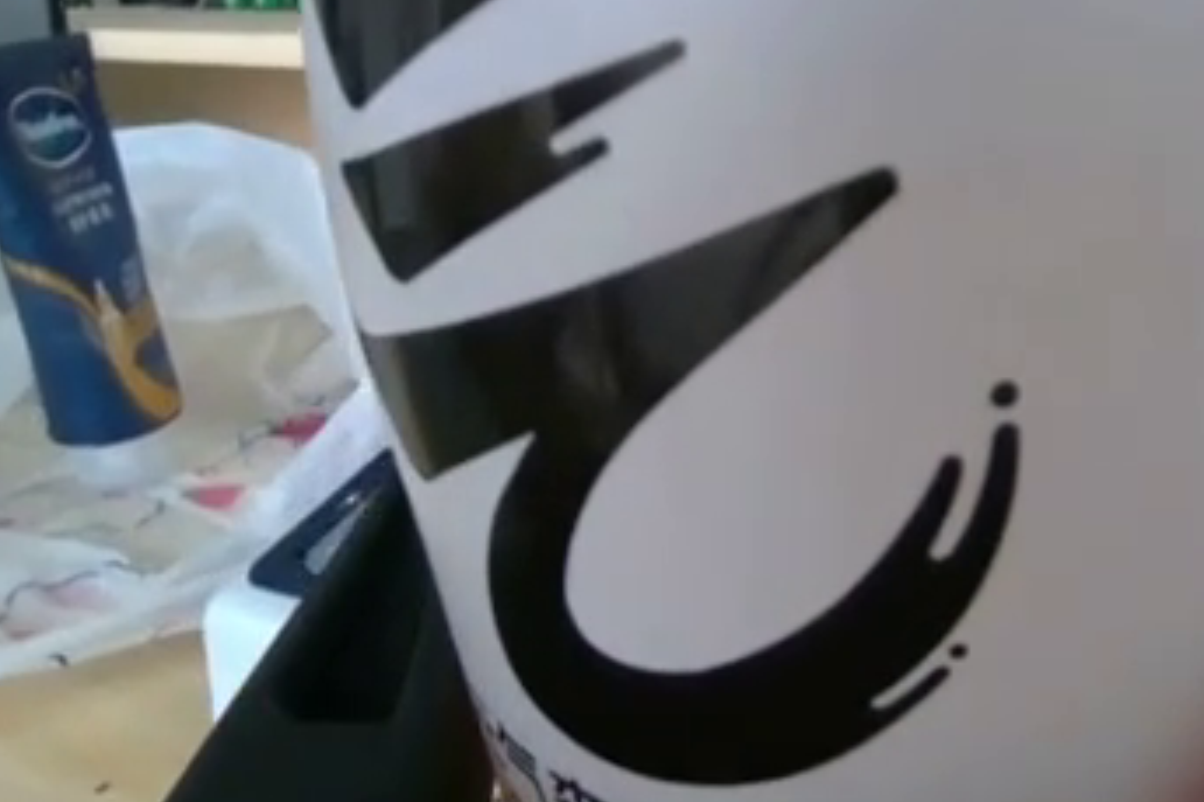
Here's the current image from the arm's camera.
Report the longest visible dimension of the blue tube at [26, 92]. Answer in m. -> 0.172 m
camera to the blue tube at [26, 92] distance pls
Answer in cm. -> 47.1 cm
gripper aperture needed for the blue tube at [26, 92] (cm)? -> 5.9 cm
